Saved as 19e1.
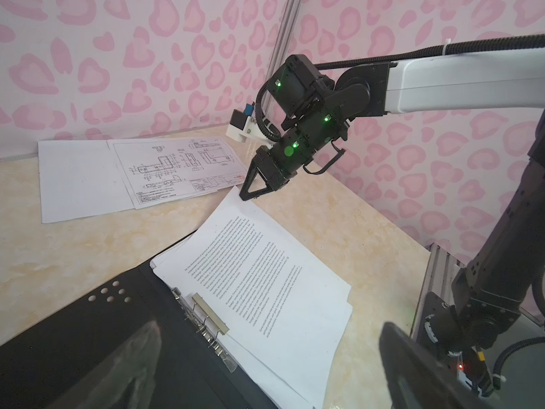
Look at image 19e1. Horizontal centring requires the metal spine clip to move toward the right.
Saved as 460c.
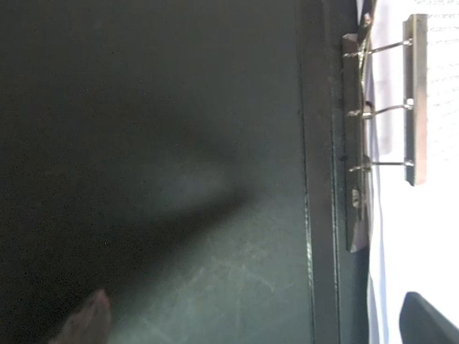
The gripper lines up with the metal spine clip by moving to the right.
